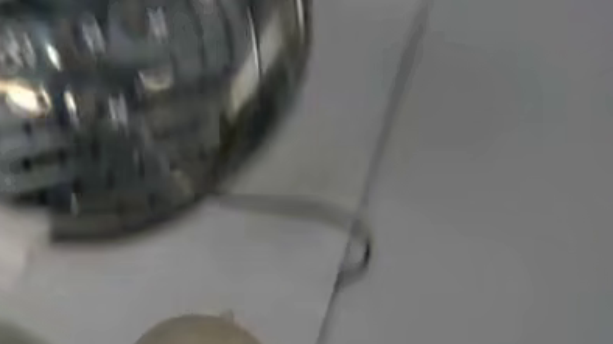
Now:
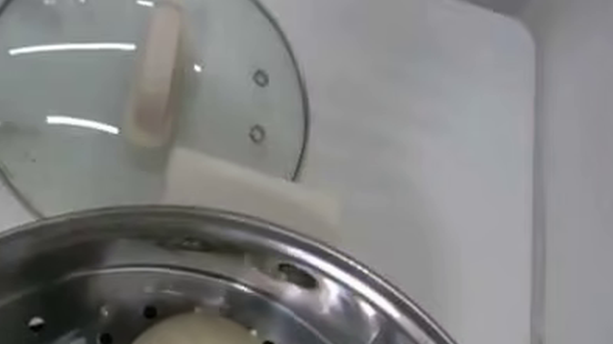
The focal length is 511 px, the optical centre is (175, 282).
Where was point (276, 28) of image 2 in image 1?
out of view
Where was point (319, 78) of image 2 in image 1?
out of view
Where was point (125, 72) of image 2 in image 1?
out of view
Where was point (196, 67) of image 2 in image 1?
out of view
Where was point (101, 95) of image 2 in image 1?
out of view
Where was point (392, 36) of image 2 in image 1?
out of view
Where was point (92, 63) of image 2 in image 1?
out of view
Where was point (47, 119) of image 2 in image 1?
out of view
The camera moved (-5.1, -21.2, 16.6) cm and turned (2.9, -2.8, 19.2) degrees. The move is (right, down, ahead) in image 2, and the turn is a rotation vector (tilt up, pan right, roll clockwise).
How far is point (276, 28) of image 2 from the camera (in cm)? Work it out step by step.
In image 1: out of view, so can't triangulate
Depth by eye ≈ 46.4 cm
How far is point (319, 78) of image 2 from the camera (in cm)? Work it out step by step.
In image 1: out of view, so can't triangulate
Depth by eye ≈ 46.6 cm
